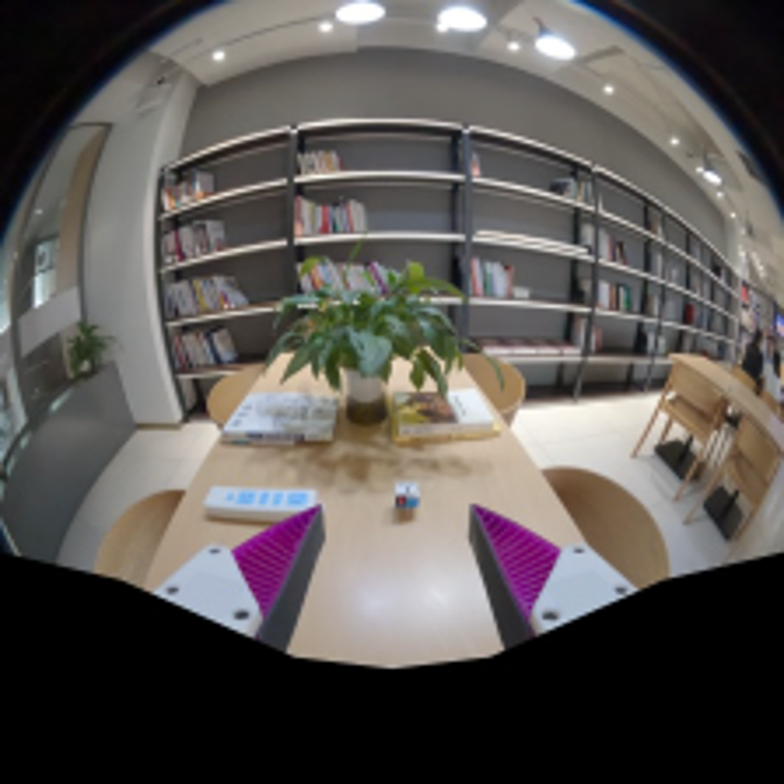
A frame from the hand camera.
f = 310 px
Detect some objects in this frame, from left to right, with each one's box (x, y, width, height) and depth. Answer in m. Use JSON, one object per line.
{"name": "book", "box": [189, 172, 25, 28], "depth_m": 1.396}
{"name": "white power strip", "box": [203, 486, 115, 36], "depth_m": 0.413}
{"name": "wooden chair", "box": [206, 364, 56, 63], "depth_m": 0.921}
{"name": "book", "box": [220, 392, 120, 52], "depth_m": 0.644}
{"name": "green potted plant", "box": [266, 262, 214, 162], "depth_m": 0.471}
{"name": "book", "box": [392, 388, 105, 50], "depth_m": 0.656}
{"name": "small puzzle cube", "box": [396, 483, 24, 25], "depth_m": 0.427}
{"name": "wooden chair", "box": [462, 354, 63, 70], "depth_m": 0.984}
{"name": "wooden chair", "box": [542, 469, 130, 119], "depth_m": 0.458}

